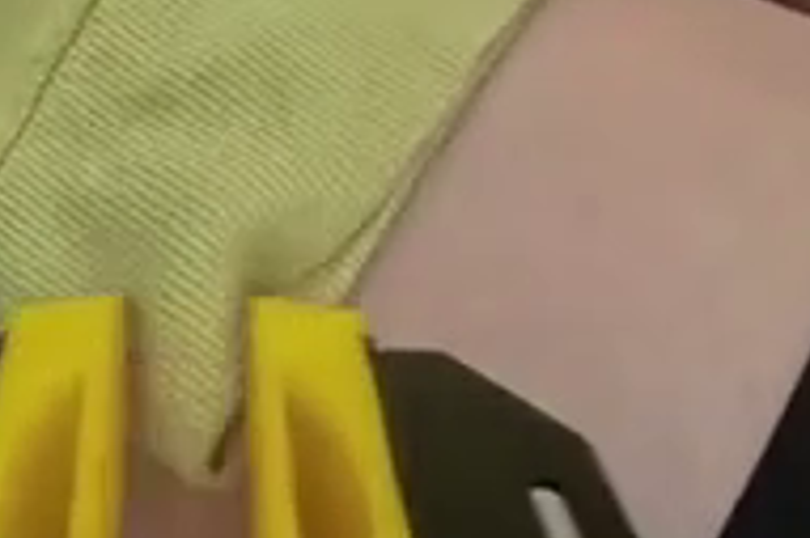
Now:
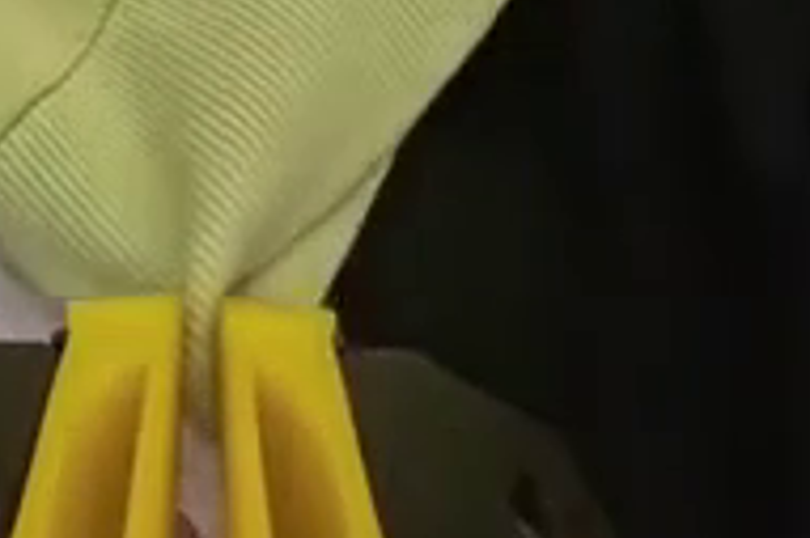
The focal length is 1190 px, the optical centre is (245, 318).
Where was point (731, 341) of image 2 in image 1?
out of view
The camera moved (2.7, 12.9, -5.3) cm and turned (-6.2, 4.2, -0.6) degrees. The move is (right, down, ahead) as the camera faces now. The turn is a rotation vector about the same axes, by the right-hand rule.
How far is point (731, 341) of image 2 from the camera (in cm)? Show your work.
Same point in image 1: out of view, so can't triangulate
Depth: about 23.6 cm
